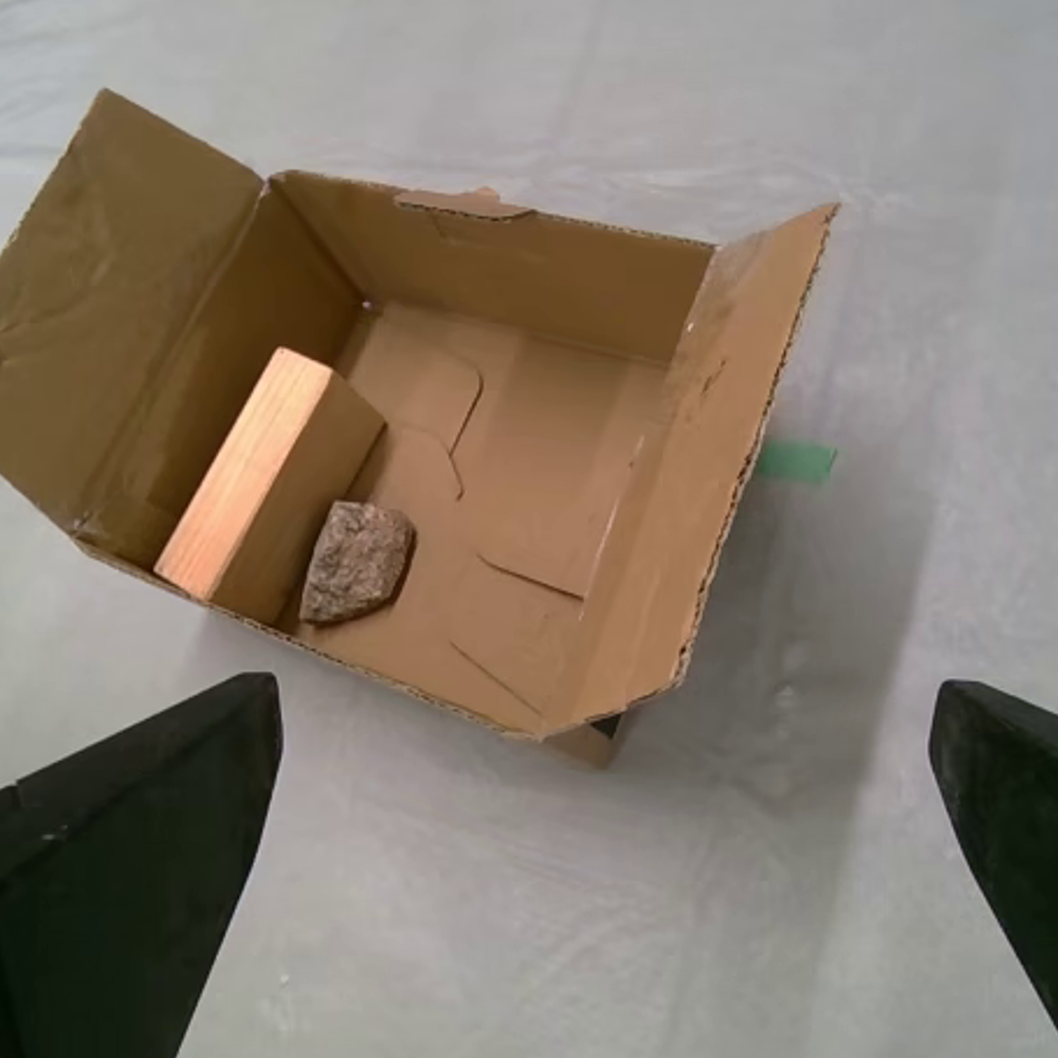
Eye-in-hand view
the rock at x=366, y=540 real width: 4.1 cm
